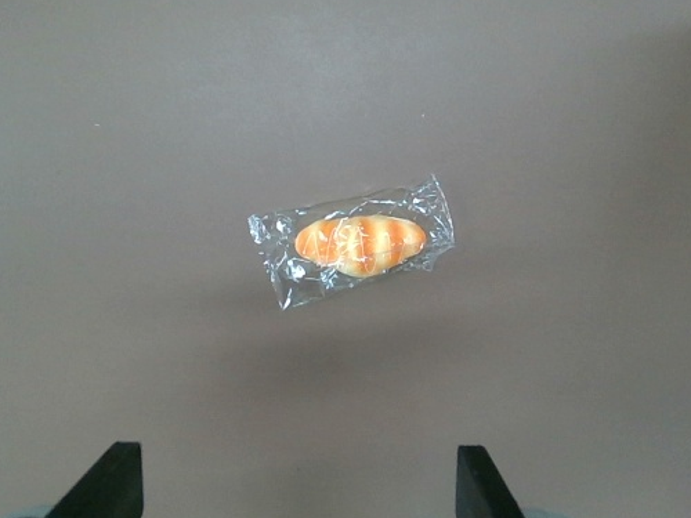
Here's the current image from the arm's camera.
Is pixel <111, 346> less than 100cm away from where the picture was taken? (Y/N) Y
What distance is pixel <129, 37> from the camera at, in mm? 521
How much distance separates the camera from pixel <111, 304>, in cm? 57.0
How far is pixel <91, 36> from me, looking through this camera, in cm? 52.0
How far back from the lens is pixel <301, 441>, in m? 0.603
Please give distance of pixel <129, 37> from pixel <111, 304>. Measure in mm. 275
